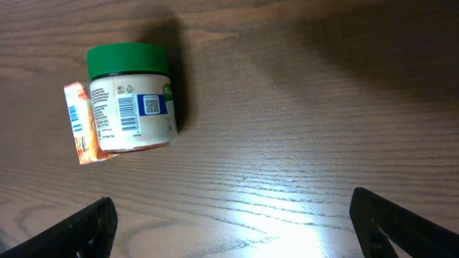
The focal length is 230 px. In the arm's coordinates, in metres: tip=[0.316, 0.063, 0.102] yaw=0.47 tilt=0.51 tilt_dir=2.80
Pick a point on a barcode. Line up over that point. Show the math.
Barcode: at (126, 101)
Where the gripper would land: (276, 159)
Offset right in the image ≈ -0.103 m
Offset up in the image ≈ 0.049 m
Image right, in the arm's axes = (cos(yaw), sin(yaw)) = (cos(0.47), sin(0.47)) = (0.892, 0.453)
Image up, in the arm's axes = (-sin(yaw), cos(yaw)) = (-0.453, 0.892)
Move = offset right * image right + offset up * image up = -0.103 * (0.892, 0.453) + 0.049 * (-0.453, 0.892) = (-0.114, -0.003) m
Goal = tip + move = (0.316, 0.063) + (-0.114, -0.003) = (0.202, 0.060) m
Length of the move = sqrt((-0.114)^2 + (-0.003)^2) = 0.114 m
Already lined up (within 0.02 m)? 0.114 >= 0.02, so no
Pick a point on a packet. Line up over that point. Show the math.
Packet: at (91, 154)
Where the gripper would land: (276, 159)
Offset right in the image ≈ -0.158 m
Offset up in the image ≈ 0.003 m
Image right, in the arm's axes = (cos(yaw), sin(yaw)) = (cos(0.47), sin(0.47)) = (0.892, 0.453)
Image up, in the arm's axes = (-sin(yaw), cos(yaw)) = (-0.453, 0.892)
Move = offset right * image right + offset up * image up = -0.158 * (0.892, 0.453) + 0.003 * (-0.453, 0.892) = (-0.142, -0.069) m
Goal = tip + move = (0.316, 0.063) + (-0.142, -0.069) = (0.174, -0.006) m
Length of the move = sqrt((-0.142)^2 + (-0.069)^2) = 0.158 m
Already lined up (within 0.02 m)? 0.158 >= 0.02, so no
